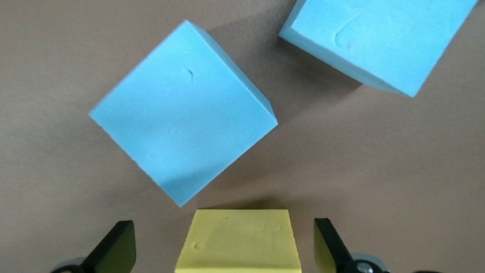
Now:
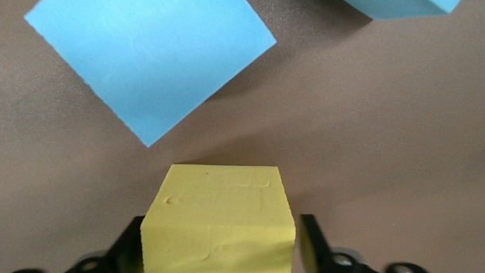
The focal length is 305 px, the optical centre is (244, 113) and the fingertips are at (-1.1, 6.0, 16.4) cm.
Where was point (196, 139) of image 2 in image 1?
[217, 188]
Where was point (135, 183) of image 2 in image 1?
[166, 226]
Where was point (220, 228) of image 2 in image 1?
[239, 270]
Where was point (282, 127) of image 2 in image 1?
[289, 175]
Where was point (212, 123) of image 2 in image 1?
[230, 174]
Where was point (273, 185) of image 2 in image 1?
[284, 228]
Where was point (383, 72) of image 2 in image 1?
[375, 126]
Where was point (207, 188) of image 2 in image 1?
[227, 233]
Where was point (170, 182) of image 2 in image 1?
[196, 227]
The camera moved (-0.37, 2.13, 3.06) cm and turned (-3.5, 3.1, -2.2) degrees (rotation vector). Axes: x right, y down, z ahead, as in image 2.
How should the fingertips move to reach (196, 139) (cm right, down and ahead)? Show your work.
In image 1: (217, 188)
Lens distortion: small
Without the rotation = (217, 188) rotated by (3.5, -3.1, 2.2) degrees = (198, 168)
Parallax in y = 168 - 139 = 29 px
Pixels from centre = 168 - 113 = 55 px
Depth = (focal length * move down - pixels from centre * move ahead) / parallax = (305 * 2.13 - 55 * 3.06) / 29 = (649.65 - 168.3) / 29 = 481.35 / 29 = 16.6 cm
Right of the camera = (x - centre x) * depth / focal length = (196 - 244) * 16.6 / 305 = -2.6 cm
Down from the camera = (y - centre y) * depth / focal length = (139 - 113) * 16.6 / 305 = 1.4 cm
Offset = (right, down, depth) - fingertips = (-2.6, 1.4, 16.6) - (-1.1, 6.0, 16.4) = (-1.5, -4.6, 0.2) cm
Between the fingers? no
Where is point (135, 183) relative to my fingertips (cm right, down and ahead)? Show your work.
In image 1: (166, 226)
Lens distortion: small
Without the rotation = (166, 226) rotated by (3.5, -3.1, 2.2) degrees = (146, 203)
Parallax in y = 203 - 183 = 20 px
Pixels from centre = 203 - 113 = 90 px
Depth = (focal length * move down - pixels from centre * move ahead) / parallax = (305 * 2.13 - 90 * 3.06) / 20 = (649.65 - 275.4) / 20 = 374.25 / 20 = 18.7 cm
Right of the camera = (x - centre x) * depth / focal length = (135 - 244) * 18.7 / 305 = -6.7 cm
Down from the camera = (y - centre y) * depth / focal length = (183 - 113) * 18.7 / 305 = 4.3 cm
Offset = (right, down, depth) - fingertips = (-6.7, 4.3, 18.7) - (-1.1, 6.0, 16.4) = (-5.6, -1.7, 2.3) cm
Between the fingers? no
